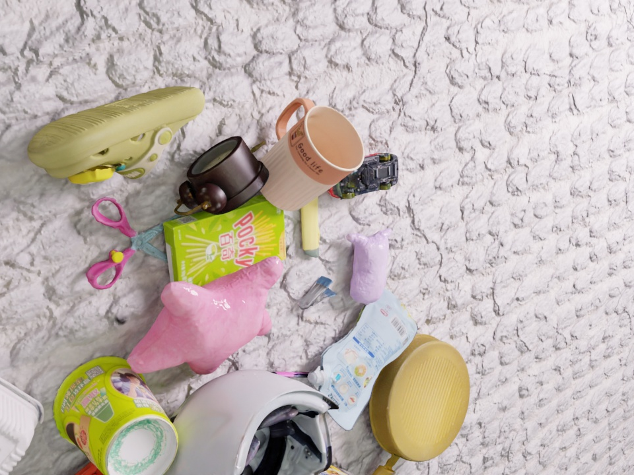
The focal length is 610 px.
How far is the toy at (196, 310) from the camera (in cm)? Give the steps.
Opposite edges: (126, 361), (272, 324)
Physical size ≈ 17.2 cm
Apparent size = √((272 − 126)² + (361 − 324)²) = 151 px
Distance = focal length × physical size ÷ apparent size = 610 × 17.2 ÷ 151 = 69.5 cm
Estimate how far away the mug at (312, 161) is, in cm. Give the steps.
Opposite edges: (298, 98), (298, 209)
Physical size ≈ 13.0 cm
Apparent size = 209 − 98 = 111 px
Distance = focal length × physical size ÷ apparent size = 610 × 13.0 ÷ 111 = 71.4 cm
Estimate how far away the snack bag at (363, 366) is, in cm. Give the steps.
Opposite edges: (402, 305), (328, 413)
Physical size ≈ 18.8 cm
Apparent size = √((402 − 328)² + (413 − 305)²) = 131 px
Distance = focal length × physical size ÷ apparent size = 610 × 18.8 ÷ 131 = 87.5 cm
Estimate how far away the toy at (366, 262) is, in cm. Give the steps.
Opposite edges: (361, 234), (365, 304)
Physical size ≈ 9.9 cm
Apparent size = √((365 − 361)² + (304 − 234)²) = 70 px
Distance = focal length × physical size ÷ apparent size = 610 × 9.9 ÷ 70 = 86.3 cm
